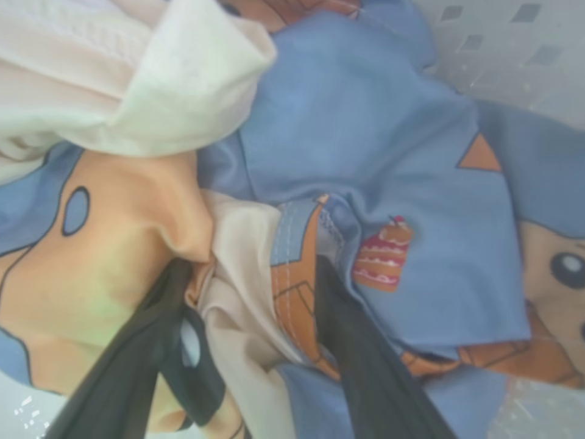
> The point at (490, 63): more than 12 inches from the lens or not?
no
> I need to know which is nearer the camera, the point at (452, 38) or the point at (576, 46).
the point at (452, 38)
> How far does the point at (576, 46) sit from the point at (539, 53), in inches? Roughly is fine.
1 inch
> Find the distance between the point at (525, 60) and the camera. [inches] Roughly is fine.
6 inches
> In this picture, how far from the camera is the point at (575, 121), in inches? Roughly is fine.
6 inches
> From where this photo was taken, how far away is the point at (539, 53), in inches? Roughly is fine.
6 inches
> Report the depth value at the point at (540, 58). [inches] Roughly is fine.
6 inches
